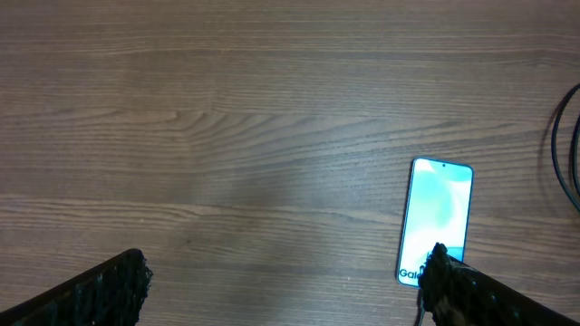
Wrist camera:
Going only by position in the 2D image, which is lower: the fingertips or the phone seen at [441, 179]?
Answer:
the fingertips
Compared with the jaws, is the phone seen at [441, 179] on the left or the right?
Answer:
right
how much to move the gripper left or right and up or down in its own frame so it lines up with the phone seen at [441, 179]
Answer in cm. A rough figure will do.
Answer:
right by 19 centimeters and down by 11 centimeters
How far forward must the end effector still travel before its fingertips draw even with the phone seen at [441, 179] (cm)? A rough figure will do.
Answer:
25 centimeters
